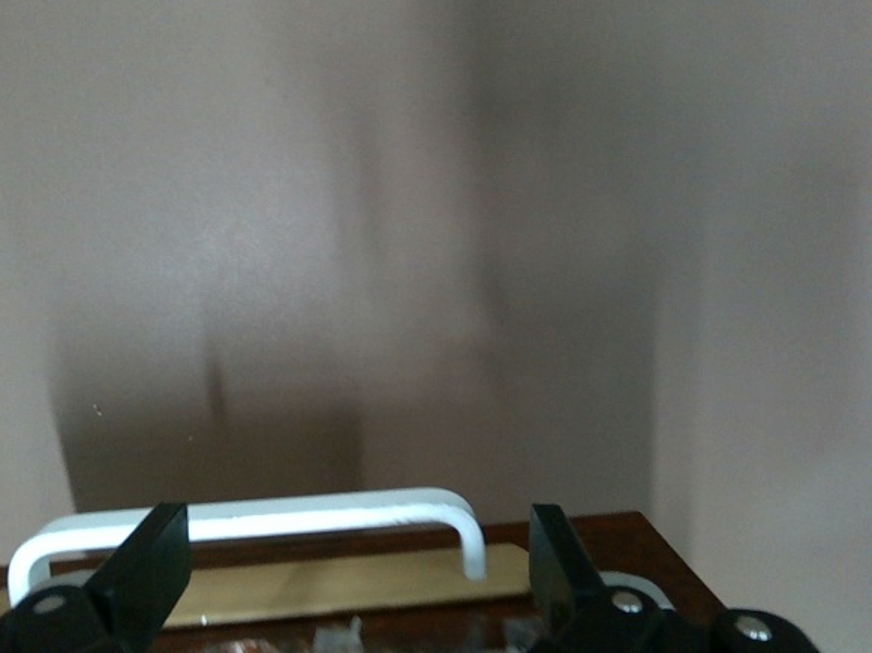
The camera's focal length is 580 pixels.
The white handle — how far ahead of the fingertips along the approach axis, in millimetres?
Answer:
approximately 45 mm
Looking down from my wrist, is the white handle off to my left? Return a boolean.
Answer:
false
